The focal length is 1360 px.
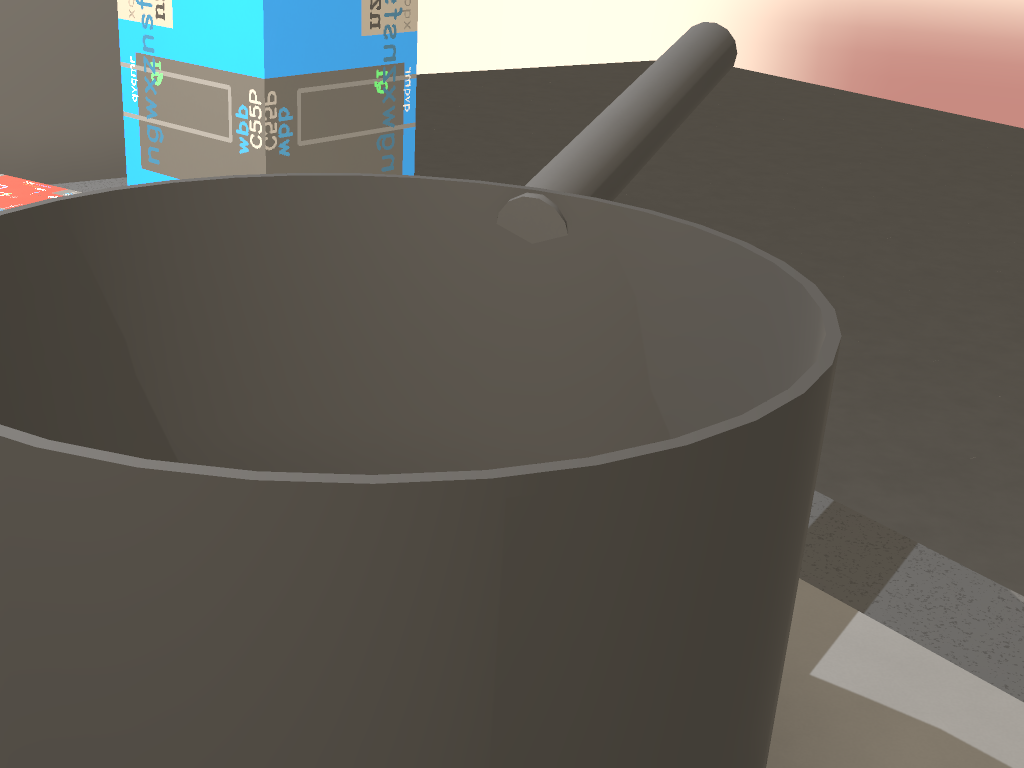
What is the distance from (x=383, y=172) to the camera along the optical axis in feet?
1.515

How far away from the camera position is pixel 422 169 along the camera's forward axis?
3973mm

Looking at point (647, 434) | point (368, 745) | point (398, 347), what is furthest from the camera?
point (398, 347)

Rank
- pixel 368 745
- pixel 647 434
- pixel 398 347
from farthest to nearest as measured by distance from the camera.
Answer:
1. pixel 398 347
2. pixel 647 434
3. pixel 368 745

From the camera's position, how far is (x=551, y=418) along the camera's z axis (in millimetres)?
391

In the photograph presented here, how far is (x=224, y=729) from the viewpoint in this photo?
0.705ft

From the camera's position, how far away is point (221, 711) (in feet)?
0.700

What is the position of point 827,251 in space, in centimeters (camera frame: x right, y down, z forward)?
(77.7, -32.6, 334.8)

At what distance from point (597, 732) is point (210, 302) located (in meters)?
0.195

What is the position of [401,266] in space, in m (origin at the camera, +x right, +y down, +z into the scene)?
(-0.032, -0.034, 0.388)

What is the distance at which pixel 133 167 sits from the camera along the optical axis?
0.465 meters

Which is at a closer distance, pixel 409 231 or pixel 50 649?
pixel 50 649

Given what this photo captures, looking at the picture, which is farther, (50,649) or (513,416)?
(513,416)

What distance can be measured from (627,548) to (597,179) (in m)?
0.195

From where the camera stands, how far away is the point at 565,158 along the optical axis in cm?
39.5

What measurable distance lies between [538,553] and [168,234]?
19.4 centimetres

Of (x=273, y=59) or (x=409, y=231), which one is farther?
(x=273, y=59)

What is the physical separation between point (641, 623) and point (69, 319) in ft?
0.627

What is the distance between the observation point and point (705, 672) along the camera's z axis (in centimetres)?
24.3

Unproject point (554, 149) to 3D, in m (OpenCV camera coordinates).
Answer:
(0.135, -0.747, 4.333)

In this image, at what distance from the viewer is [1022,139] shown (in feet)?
16.090

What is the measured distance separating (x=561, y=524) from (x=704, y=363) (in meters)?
0.148

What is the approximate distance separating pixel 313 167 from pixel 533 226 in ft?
0.315
